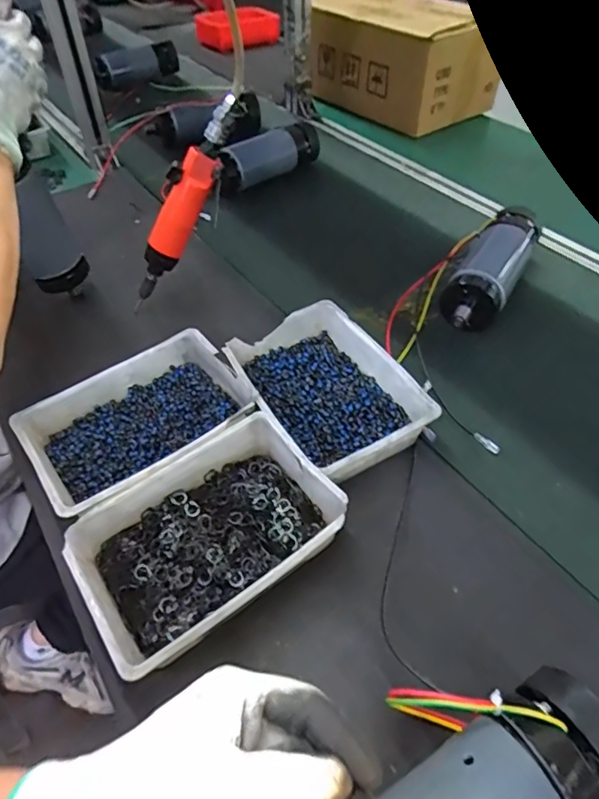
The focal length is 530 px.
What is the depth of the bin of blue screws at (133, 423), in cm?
51.8
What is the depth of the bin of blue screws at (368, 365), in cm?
54.1
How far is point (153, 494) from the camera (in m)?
0.41
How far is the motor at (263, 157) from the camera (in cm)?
92.0
